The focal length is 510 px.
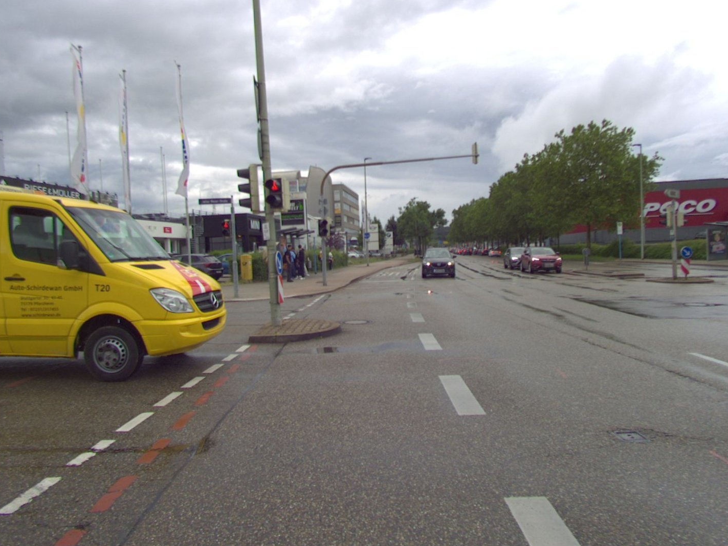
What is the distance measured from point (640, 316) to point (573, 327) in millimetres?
2005

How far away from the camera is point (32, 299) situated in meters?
6.06

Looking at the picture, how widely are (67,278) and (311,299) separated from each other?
11115 mm

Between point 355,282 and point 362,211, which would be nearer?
point 355,282

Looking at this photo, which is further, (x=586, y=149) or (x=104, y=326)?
(x=586, y=149)

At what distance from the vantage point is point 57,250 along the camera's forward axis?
19.9 ft

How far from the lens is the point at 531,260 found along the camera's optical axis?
100ft

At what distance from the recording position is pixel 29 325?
607 cm

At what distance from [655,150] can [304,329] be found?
54.4 m

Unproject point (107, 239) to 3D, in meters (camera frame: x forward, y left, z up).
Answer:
(7.59, 3.82, 0.48)

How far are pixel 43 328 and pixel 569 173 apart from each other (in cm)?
5487

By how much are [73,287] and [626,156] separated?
5623 centimetres

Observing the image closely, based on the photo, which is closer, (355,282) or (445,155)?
(445,155)

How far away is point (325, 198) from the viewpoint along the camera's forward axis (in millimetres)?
23022

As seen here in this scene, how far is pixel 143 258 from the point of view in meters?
6.92

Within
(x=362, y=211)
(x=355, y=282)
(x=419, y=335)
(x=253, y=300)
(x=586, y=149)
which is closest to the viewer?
(x=419, y=335)

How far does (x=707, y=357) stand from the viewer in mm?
6379

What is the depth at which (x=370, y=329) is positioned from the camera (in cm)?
919

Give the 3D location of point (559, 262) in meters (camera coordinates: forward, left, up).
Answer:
(29.83, -11.45, 0.63)

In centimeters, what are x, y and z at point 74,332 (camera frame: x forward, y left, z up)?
(609, 345, -69)

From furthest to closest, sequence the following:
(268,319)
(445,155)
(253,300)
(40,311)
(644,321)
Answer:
(445,155)
(253,300)
(268,319)
(644,321)
(40,311)

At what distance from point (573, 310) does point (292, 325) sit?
240 inches

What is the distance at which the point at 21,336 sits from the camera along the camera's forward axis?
6.02 meters
